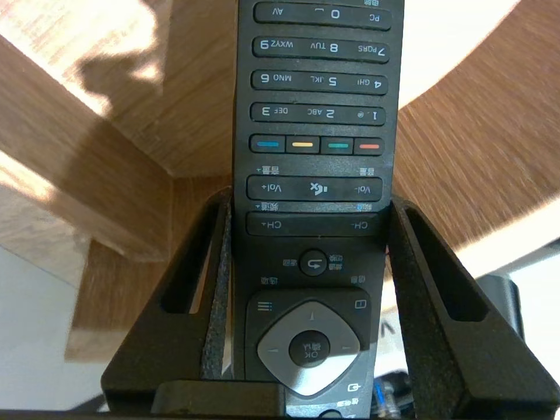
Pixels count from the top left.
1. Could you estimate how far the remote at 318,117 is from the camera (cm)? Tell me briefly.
The remote at 318,117 has a depth from the camera of 10.1 centimetres.
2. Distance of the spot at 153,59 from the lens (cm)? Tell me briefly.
The spot at 153,59 appears at a camera distance of 18.5 centimetres.
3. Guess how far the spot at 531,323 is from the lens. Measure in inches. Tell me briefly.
The estimated depth of the spot at 531,323 from the camera is 12.4 inches.
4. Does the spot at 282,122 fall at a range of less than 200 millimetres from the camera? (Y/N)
Y
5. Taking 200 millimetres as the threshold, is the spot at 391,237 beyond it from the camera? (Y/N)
N
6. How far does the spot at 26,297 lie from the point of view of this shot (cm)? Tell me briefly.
The camera sees the spot at 26,297 at a depth of 88.8 centimetres.
